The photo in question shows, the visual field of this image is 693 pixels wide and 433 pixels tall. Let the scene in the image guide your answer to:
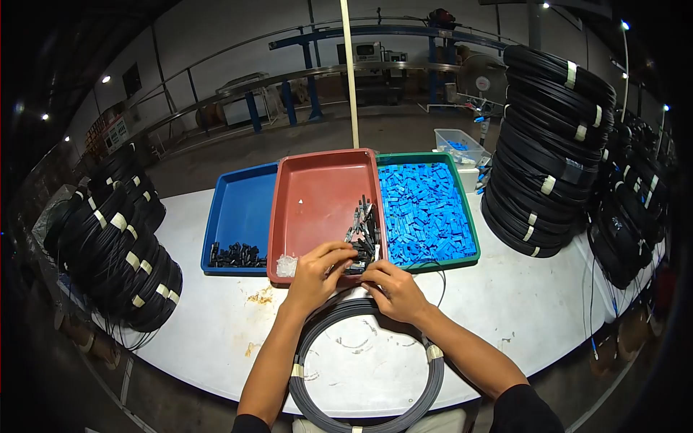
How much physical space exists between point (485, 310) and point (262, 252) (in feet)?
1.792

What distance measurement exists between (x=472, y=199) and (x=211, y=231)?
79.8cm

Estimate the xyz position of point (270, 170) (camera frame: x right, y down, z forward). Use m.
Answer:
(-0.215, -0.141, 0.613)

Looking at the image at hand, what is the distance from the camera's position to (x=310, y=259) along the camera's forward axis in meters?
0.338

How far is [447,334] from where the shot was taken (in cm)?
28.8

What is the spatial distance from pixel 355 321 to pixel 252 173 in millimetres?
502

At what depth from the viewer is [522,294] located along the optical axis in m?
0.364

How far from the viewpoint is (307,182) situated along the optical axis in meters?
0.616

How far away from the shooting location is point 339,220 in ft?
1.797

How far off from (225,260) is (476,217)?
2.348 ft

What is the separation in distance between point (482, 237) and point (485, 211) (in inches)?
3.49

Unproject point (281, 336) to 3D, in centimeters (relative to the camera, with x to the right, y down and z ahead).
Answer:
(-9.7, 18.2, 29.7)

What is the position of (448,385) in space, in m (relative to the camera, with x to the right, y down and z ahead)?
(0.189, 0.304, 0.287)

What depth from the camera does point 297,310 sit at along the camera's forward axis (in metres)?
0.315

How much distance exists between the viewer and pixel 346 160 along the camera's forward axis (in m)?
0.703

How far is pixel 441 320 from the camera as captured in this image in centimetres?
31.0

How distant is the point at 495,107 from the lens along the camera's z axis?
1.934ft

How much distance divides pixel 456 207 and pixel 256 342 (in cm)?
56.2
